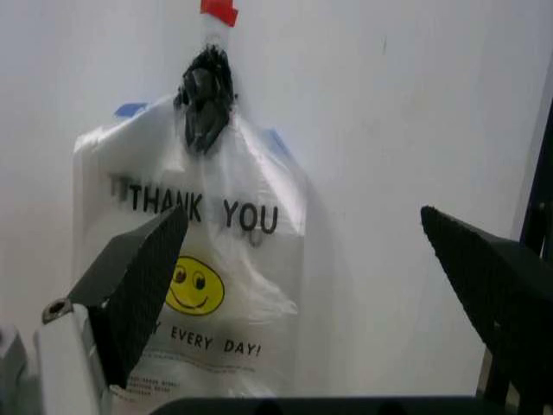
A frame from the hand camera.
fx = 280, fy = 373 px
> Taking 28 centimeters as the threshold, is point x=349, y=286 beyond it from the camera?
Yep
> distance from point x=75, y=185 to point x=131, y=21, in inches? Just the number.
8.3
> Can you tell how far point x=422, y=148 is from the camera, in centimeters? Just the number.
43.6
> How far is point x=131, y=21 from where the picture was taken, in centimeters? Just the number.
43.9
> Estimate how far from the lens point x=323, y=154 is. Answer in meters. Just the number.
0.442
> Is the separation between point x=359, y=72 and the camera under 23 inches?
Yep
